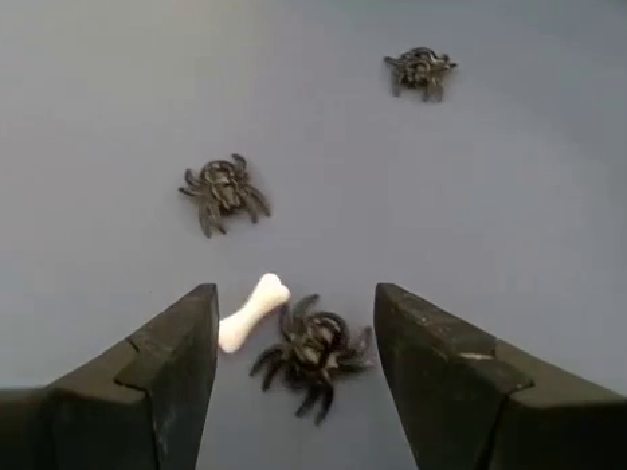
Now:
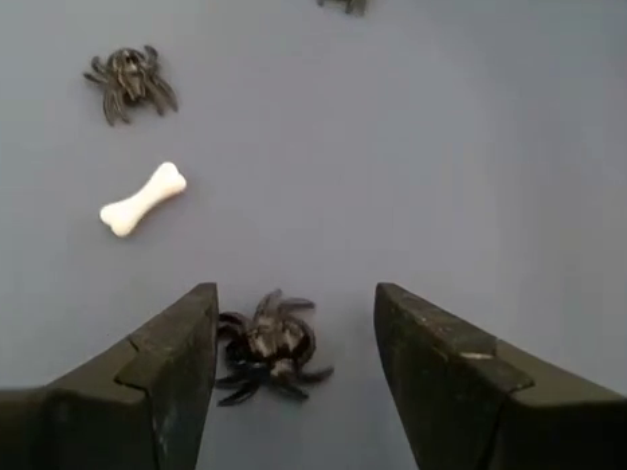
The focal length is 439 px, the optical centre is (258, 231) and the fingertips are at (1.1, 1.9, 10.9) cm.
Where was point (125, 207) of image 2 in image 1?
[232, 322]
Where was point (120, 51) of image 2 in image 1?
[210, 164]
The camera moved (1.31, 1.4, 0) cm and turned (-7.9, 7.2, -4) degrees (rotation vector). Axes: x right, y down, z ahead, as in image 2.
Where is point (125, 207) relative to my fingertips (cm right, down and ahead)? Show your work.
Same point in image 1: (232, 322)
Lens distortion: small
With the camera's turn undone = (232, 322) rotated by (7.9, -7.2, 4) degrees = (173, 257)
Parallax in y = 257 − 207 = 50 px
Pixels from centre = 257 − 231 = 26 px
Depth = (focal length × move down − pixels from centre × move ahead) / parallax = (439 × 1.4 − 26 × 0) / 50 = (614.6 − 0) / 50 = 614.6 / 50 = 12.3 cm
Right of the camera = (x − centre x) × depth / focal length = (125 − 258) × 12.3 / 439 = -3.7 cm
Down from the camera = (y − centre y) × depth / focal length = (207 − 231) × 12.3 / 439 = -0.7 cm
From the fingertips = (right, down, depth) − fingertips = (-3.7, -0.7, 12.3) − (1.1, 1.9, 10.9) = (-4.8, -2.6, 1.4) cm
Would the fingertips close on that exact spot? no
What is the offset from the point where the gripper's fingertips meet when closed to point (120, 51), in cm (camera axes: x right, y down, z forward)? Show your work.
Same point in image 1: (210, 164)
Lens distortion: small
With the camera's turn undone = (210, 164) rotated by (7.9, -7.2, 4) degrees = (158, 93)
Parallax in y = 93 − 51 = 42 px
Pixels from centre = 93 − 231 = -138 px
Depth = (focal length × move down − pixels from centre × move ahead) / parallax = (439 × 1.4 − (-138) × 0) / 42 = (614.6 − 0) / 42 = 614.6 / 42 = 14.6 cm
Right of the camera = (x − centre x) × depth / focal length = (120 − 258) × 14.6 / 439 = -4.6 cm
Down from the camera = (y − centre y) × depth / focal length = (51 − 231) × 14.6 / 439 = -6.0 cm
From the fingertips = (right, down, depth) − fingertips = (-4.6, -6.0, 14.6) − (1.1, 1.9, 10.9) = (-5.7, -7.9, 3.7) cm
Would the fingertips close on that exact spot? no
